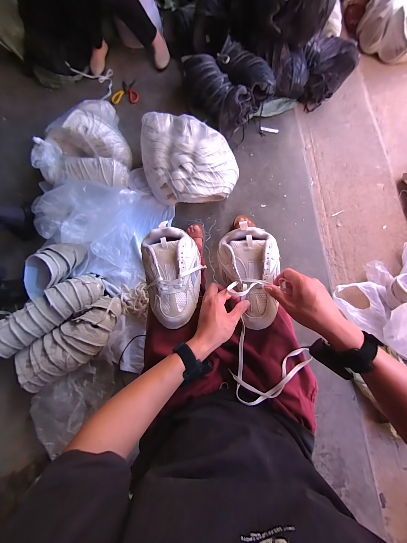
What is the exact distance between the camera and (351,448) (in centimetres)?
72.2

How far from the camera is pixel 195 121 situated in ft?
3.038

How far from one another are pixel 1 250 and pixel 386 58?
216.4cm

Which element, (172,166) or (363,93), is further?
(363,93)

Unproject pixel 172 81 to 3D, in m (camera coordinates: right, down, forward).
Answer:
(-0.177, -1.075, 1.189)

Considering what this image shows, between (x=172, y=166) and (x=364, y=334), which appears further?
(x=172, y=166)

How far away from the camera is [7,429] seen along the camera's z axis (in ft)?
2.643

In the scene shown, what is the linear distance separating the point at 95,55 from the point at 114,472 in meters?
1.767

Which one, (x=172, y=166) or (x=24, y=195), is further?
(x=24, y=195)

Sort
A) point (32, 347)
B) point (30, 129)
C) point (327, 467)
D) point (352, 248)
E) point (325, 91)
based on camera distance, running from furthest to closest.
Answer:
point (30, 129), point (325, 91), point (352, 248), point (32, 347), point (327, 467)

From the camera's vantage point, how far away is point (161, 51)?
1.153 m

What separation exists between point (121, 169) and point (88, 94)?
25.71 inches

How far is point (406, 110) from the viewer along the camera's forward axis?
1083 millimetres

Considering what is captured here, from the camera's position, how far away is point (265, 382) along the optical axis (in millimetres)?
413

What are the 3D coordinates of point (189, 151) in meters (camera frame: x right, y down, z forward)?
(-0.057, -0.504, 0.883)

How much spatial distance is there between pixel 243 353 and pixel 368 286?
701 millimetres

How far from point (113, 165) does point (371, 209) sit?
1180 mm

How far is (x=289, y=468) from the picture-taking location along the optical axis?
288 millimetres

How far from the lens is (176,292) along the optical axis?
441 mm

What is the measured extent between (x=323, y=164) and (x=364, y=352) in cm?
102.8

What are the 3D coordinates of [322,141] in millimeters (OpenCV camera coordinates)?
(591, -647, 1048)

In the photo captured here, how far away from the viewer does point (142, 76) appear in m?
1.178

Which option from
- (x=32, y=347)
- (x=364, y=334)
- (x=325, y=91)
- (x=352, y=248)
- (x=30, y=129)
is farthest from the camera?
(x=30, y=129)
